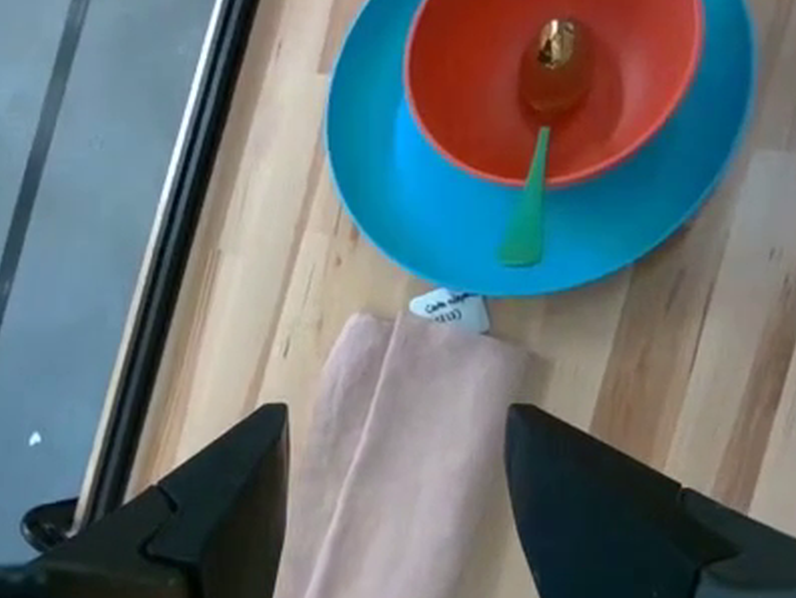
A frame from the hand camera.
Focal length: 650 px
Would pushing the green-handled spoon at 534,189 toward the gripper mean moving it leftward in the camera's view? yes
If the gripper slid straight sideways into the small white tag at 448,312, which side of the small white tag at 448,312, as the camera sees it, would not take the hit, right or left? right
As the wrist camera sees it, which direction, left or right, takes the gripper away from contact with the small white tag at 448,312? left
